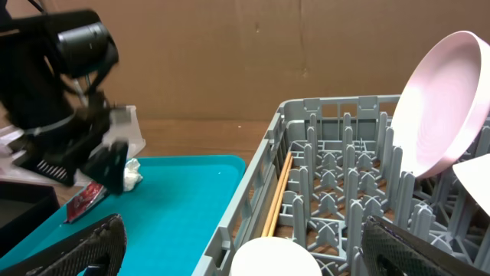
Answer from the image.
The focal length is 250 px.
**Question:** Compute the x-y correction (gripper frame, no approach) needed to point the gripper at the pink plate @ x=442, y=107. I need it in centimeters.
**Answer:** Right 24.7 centimeters, down 2.2 centimeters.

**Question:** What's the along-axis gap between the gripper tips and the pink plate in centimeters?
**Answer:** Roughly 22.3 centimeters.

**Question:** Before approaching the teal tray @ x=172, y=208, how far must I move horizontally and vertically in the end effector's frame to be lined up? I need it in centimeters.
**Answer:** Left 11.4 centimeters, down 19.7 centimeters.

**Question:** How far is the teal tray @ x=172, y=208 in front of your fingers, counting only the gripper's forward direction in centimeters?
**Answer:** Roughly 24.2 centimeters.

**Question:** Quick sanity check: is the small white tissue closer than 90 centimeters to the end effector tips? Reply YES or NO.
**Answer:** YES.

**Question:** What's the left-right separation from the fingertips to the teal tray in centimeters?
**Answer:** Left 11.4 centimeters.

